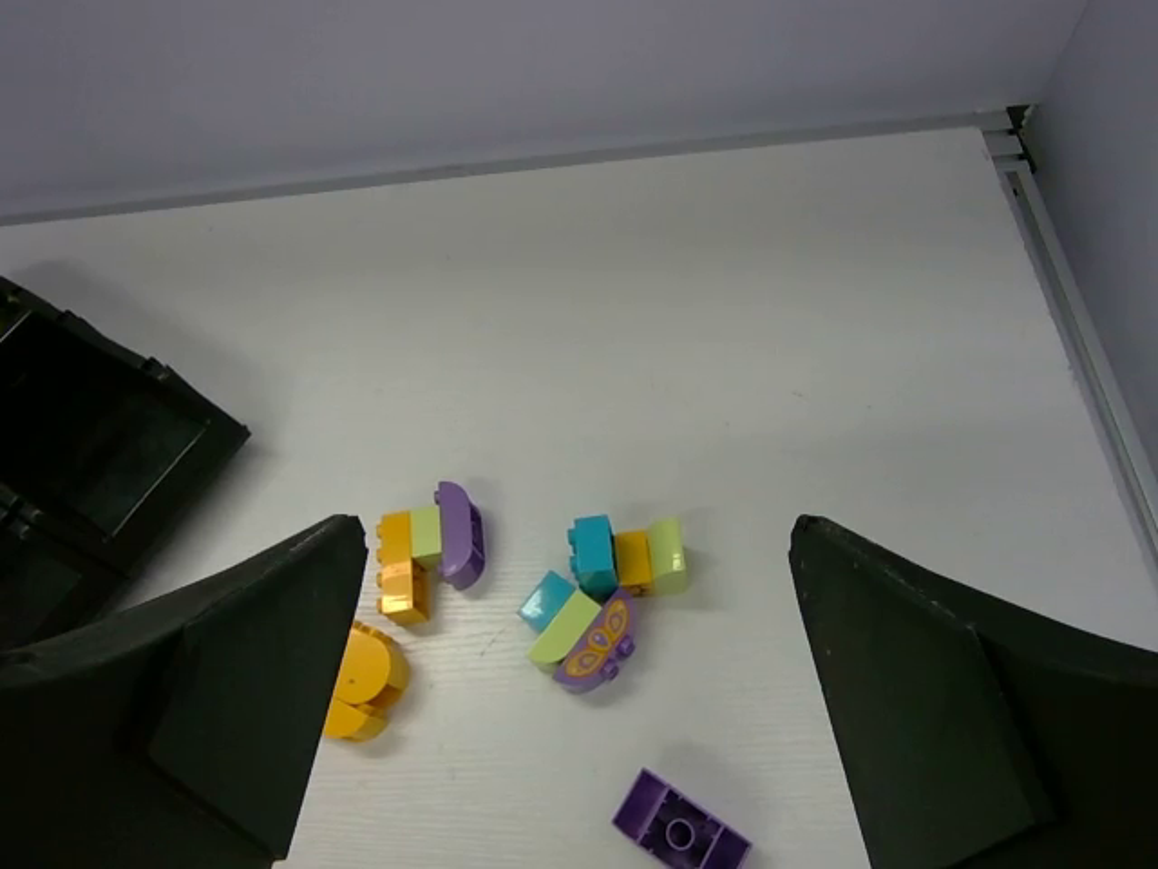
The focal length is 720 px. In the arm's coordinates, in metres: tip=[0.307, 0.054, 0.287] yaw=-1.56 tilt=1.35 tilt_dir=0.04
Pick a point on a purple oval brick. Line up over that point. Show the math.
Purple oval brick: at (464, 553)
Where the gripper would land: (644, 710)
Offset right in the picture ≈ -0.103 m
Offset up in the picture ≈ 0.087 m
Picture right, in the arm's axes = (cos(yaw), sin(yaw)) = (cos(-1.56), sin(-1.56)) = (0.011, -1.000)
Picture up, in the arm's axes = (-sin(yaw), cos(yaw)) = (1.000, 0.011)
Move = offset right * picture right + offset up * picture up = -0.103 * (0.011, -1.000) + 0.087 * (1.000, 0.011) = (0.086, 0.104) m
Goal = tip + move = (0.307, 0.054) + (0.086, 0.104) = (0.393, 0.158) m
Distance to move = sqrt(0.086^2 + 0.104^2) = 0.135 m
Already lined up (within 0.02 m)? 0.135 >= 0.02, so no
